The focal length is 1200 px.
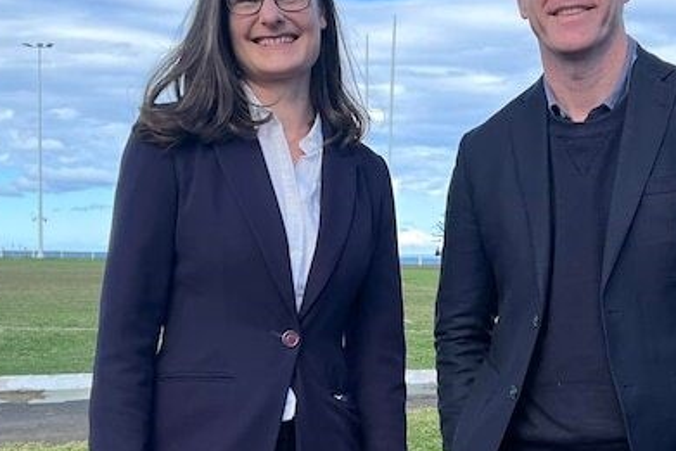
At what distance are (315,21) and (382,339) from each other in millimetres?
667

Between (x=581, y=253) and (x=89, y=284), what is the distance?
37.7m

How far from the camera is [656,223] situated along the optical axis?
7.77ft

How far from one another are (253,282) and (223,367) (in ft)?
0.55

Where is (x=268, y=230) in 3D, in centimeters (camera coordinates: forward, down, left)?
(230, 1, 13)

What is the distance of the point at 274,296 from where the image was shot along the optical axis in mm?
2290

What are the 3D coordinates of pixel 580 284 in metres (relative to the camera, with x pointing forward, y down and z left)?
(2.43, 0.12, -0.50)

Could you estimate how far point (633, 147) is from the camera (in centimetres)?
241

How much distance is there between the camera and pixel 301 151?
96.9 inches

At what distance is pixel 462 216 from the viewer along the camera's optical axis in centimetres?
265

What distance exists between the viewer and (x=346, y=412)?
7.84 ft

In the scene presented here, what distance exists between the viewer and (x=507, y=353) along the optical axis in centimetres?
250

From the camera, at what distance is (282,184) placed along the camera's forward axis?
2.39 m

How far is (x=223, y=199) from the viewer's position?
7.53 feet

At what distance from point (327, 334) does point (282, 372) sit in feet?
0.50

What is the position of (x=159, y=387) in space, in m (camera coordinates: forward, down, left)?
(2.27, 0.31, 0.33)

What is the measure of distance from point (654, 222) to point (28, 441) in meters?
7.46

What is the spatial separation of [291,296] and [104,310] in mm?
348
